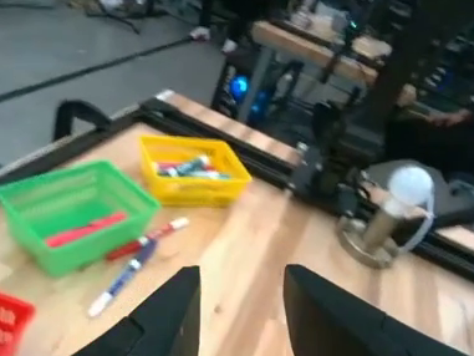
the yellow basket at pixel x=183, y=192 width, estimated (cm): 15.7
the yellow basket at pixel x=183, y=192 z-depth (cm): 57.6
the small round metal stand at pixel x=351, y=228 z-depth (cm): 65.3
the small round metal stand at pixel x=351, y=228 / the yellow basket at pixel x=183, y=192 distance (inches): 11.1
